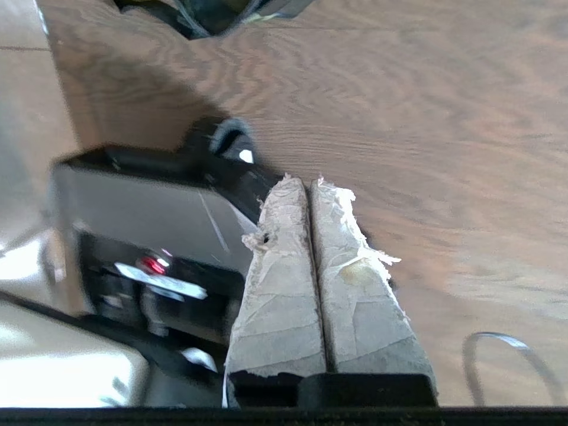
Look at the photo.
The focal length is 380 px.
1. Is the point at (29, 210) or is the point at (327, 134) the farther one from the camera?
the point at (29, 210)
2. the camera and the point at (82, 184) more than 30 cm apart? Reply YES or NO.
YES
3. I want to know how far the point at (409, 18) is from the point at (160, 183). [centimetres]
approx. 34.5 cm
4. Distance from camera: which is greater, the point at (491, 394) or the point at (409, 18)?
the point at (491, 394)
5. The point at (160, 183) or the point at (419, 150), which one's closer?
the point at (160, 183)
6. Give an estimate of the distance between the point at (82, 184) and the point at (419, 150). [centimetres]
approx. 43.3 cm
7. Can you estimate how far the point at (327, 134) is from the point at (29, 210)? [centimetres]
approx. 86.6 cm
